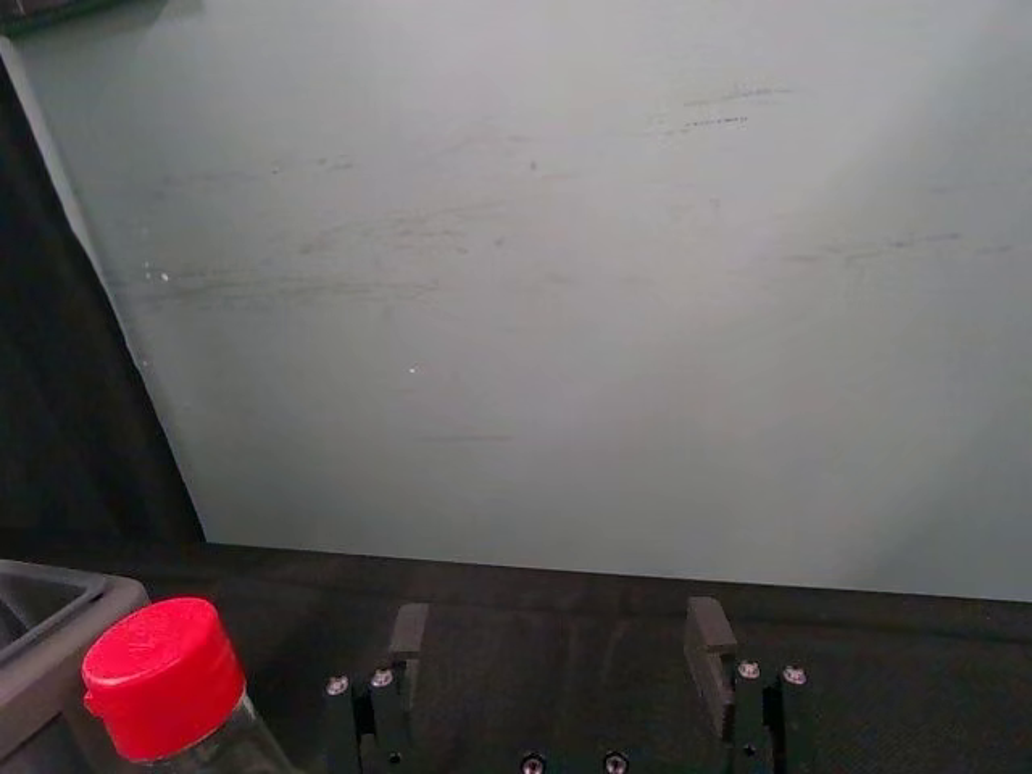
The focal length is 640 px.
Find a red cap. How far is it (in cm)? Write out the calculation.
Pixel: (163, 676)
Edge pixels: (132, 614), (189, 744)
Apparent span = sqrt((189 - 132)^2 + (744 - 614)^2) = 142 px
Actual span: about 3.3 cm
Distance from the camera = focal length * actual span / apparent span = 640 * 3.3 / 142 = 14.9 cm
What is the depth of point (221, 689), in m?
0.15
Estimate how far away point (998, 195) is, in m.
0.52
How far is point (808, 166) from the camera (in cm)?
55.6
